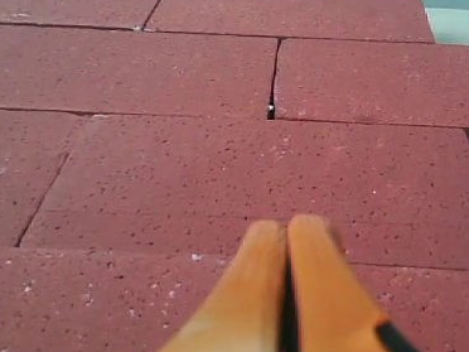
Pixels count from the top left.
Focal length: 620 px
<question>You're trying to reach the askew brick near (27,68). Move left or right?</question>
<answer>left</answer>
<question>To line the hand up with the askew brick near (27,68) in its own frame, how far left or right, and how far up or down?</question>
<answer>185 mm to the left, 62 mm down</answer>
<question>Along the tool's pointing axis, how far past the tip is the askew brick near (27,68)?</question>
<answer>around 326 mm</answer>
